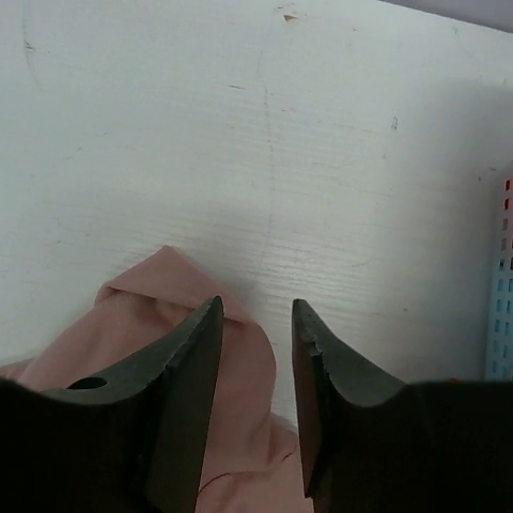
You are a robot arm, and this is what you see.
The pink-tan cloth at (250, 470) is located 11 centimetres from the end effector's fingertips.
